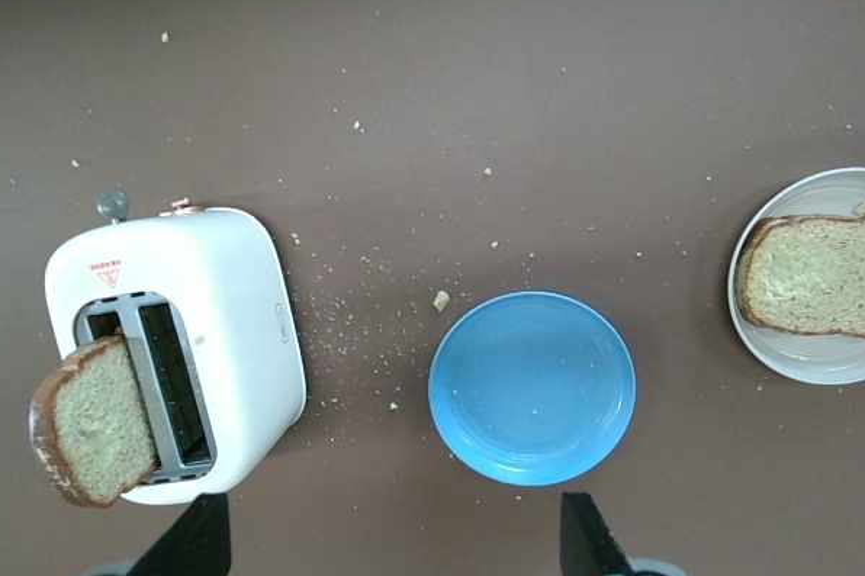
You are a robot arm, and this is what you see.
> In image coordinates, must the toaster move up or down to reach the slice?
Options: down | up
down
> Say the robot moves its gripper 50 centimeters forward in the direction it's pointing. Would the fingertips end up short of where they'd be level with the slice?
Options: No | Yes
No
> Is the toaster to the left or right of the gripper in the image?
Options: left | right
left
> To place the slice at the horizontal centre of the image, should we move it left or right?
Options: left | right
right
